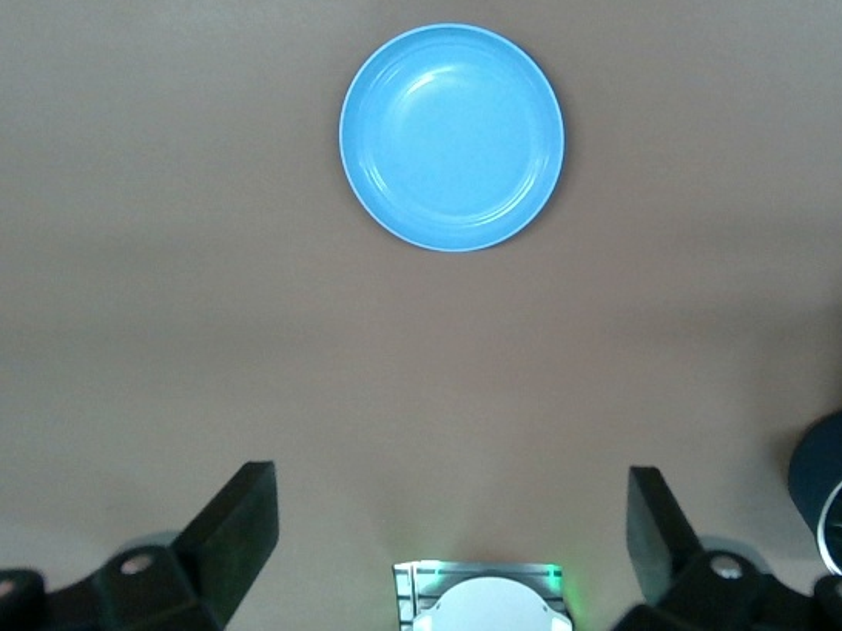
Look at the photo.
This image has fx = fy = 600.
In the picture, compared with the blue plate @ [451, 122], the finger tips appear lower.
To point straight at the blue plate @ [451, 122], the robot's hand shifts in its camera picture up.
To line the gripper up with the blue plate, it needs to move 2.7 cm left.
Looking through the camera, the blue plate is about 53.7 cm away.
